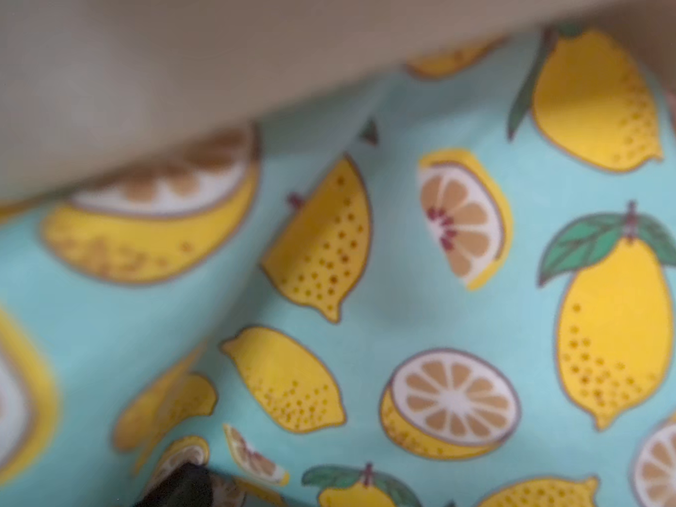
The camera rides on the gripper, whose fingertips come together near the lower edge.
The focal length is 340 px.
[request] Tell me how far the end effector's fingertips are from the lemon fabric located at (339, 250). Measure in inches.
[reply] approx 3 in
